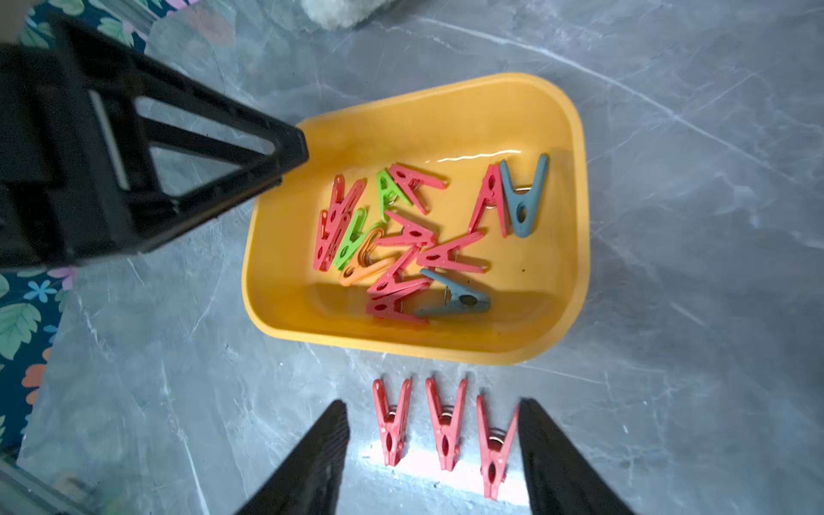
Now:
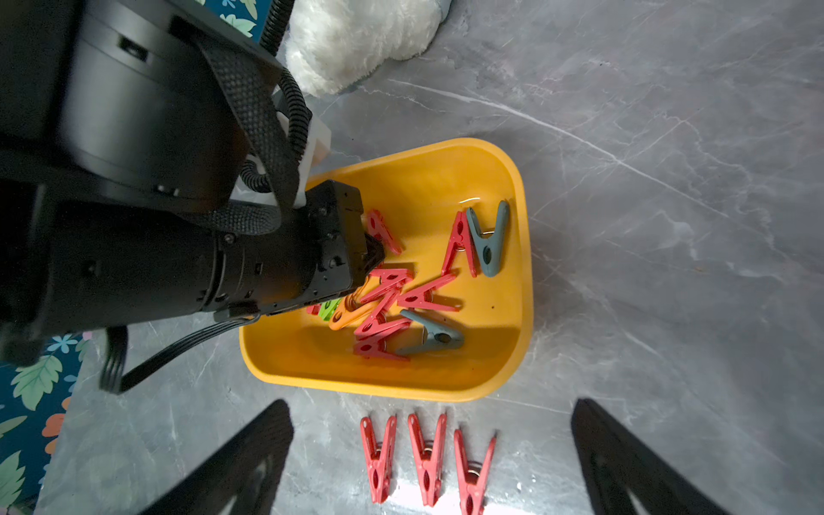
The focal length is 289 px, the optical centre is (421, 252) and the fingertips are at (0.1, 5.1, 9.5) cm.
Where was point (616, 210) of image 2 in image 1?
[669, 171]
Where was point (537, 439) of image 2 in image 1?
[566, 408]
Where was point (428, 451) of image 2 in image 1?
[447, 416]
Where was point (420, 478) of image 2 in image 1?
[438, 443]
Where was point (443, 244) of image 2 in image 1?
[470, 200]
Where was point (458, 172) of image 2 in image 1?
[494, 118]
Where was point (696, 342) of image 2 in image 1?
[751, 316]
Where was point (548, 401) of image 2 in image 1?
[581, 370]
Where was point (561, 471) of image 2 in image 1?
[592, 441]
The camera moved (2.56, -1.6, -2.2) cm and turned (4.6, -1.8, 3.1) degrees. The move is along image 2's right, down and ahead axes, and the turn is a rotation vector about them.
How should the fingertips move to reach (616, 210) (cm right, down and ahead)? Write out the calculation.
In image 1: (669, 171)
Lens distortion: small
With the camera's turn undone = (669, 171) rotated by (-4.6, 1.8, -3.1) degrees = (675, 180)
Parallax in x = 675 − 616 = 59 px
Pixels from centre = 675 − 421 = 254 px
Depth = (focal length × move right − pixels from centre × move ahead) ÷ parallax = (289 × 2.56 − 254 × (-2.2)) ÷ 59 = (739.84 − (-558.8)) ÷ 59 = 1298.64 ÷ 59 = 22.0 cm
Right of the camera ≈ 14.9 cm
Down from the camera ≈ -2.9 cm
From the fingertips = (right, down, depth) − fingertips = (14.9, -2.9, 22.0) − (0.1, 5.1, 9.5) = (14.8, -8.0, 12.5) cm
If I closed now, would that point be between the fingertips? no
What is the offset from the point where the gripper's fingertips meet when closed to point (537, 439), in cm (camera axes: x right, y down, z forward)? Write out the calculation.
In image 1: (566, 408)
Lens distortion: small
With the camera's turn undone = (566, 408) rotated by (-4.6, 1.8, -3.1) degrees = (594, 433)
Parallax in x = 594 − 537 = 57 px
Pixels from centre = 594 − 421 = 173 px
Depth = (focal length × move right − pixels from centre × move ahead) ÷ parallax = (289 × 2.56 − 173 × (-2.2)) ÷ 57 = (739.84 − (-380.6)) ÷ 57 = 1120.44 ÷ 57 = 19.7 cm
Right of the camera ≈ 7.8 cm
Down from the camera ≈ 12.0 cm
From the fingertips = (right, down, depth) − fingertips = (7.8, 12.0, 19.7) − (0.1, 5.1, 9.5) = (7.7, 6.9, 10.2) cm
If I closed now, would that point be between the fingertips? no
